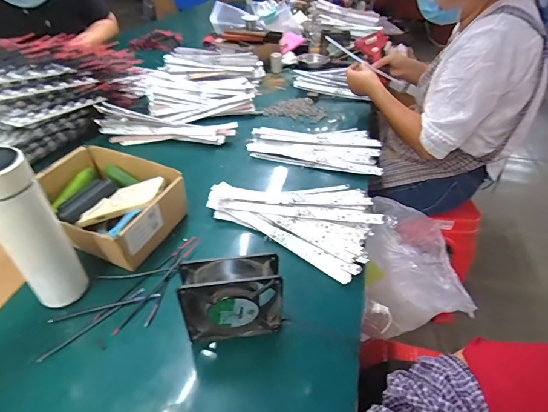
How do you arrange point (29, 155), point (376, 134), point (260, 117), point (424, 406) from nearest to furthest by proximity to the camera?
point (424, 406) → point (29, 155) → point (260, 117) → point (376, 134)

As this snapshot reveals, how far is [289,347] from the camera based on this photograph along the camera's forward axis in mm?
444

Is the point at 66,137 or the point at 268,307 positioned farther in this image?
the point at 66,137

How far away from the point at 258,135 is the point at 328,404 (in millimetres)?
582

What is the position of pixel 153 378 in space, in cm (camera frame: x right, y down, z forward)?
(-14.3, 20.5, 40.8)

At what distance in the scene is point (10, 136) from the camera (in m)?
0.693

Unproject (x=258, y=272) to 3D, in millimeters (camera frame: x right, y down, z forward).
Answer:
(-18, 78, 407)

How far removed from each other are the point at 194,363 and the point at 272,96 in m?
0.873

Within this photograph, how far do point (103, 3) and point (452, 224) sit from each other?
4.818 feet

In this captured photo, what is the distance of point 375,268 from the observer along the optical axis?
2.688 ft

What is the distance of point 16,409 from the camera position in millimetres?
381

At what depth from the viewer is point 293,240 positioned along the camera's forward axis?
0.571 meters

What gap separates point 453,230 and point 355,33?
0.939 meters

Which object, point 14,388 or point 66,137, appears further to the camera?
point 66,137

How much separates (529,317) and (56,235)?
162.4 centimetres

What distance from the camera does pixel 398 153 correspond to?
0.997 meters

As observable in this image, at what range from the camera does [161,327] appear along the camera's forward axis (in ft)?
1.514

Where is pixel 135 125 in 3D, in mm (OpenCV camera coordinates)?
(-334, -195, 829)

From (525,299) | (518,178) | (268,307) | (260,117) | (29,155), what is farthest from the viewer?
(518,178)

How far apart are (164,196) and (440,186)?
74.5 centimetres

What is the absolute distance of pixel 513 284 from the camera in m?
1.402

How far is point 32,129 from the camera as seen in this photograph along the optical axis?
70.5 cm
